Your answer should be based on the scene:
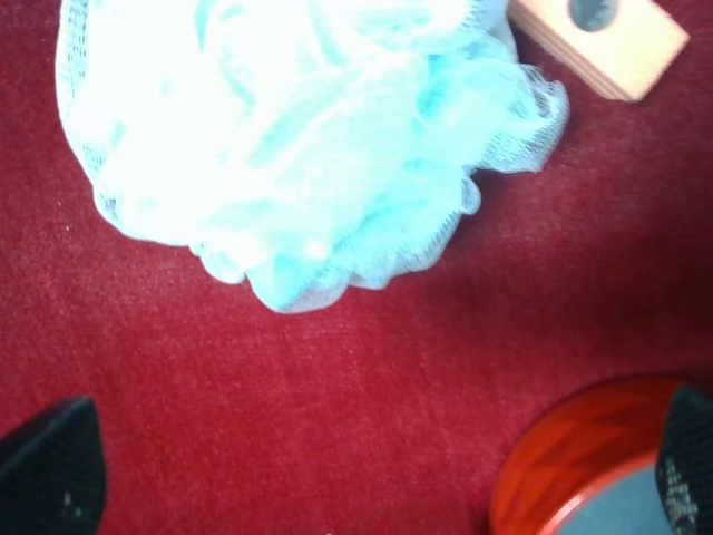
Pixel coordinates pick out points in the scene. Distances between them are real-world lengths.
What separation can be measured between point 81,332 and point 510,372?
189mm

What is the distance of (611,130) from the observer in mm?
275

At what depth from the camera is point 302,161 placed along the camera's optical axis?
0.174m

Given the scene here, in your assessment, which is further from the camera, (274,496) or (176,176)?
(274,496)

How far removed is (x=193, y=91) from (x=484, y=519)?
0.235m

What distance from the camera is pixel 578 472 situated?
0.245m

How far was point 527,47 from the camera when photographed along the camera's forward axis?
26.9 centimetres

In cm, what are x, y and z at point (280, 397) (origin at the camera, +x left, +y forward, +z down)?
(3.3, 30.4, 6.0)

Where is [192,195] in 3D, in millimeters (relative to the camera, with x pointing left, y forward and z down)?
(45, 190, -19)

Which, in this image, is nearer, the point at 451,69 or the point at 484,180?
the point at 451,69

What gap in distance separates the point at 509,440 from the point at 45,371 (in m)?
0.209

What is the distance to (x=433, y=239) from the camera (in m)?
0.218

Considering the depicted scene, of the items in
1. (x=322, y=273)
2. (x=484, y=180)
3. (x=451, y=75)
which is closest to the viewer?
(x=451, y=75)

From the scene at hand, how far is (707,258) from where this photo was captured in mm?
285

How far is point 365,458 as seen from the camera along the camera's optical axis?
1.014 feet

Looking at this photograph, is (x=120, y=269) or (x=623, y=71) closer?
(x=623, y=71)

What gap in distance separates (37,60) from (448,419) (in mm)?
229

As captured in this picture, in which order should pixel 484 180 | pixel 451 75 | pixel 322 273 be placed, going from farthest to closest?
pixel 484 180 > pixel 322 273 > pixel 451 75

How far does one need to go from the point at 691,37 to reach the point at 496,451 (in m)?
0.190

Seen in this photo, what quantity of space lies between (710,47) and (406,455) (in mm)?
211

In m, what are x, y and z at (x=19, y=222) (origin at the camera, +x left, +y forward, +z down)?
(0.142, 0.289, -0.018)

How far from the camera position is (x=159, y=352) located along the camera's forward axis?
30.0 cm

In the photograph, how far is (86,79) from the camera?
19.8 cm
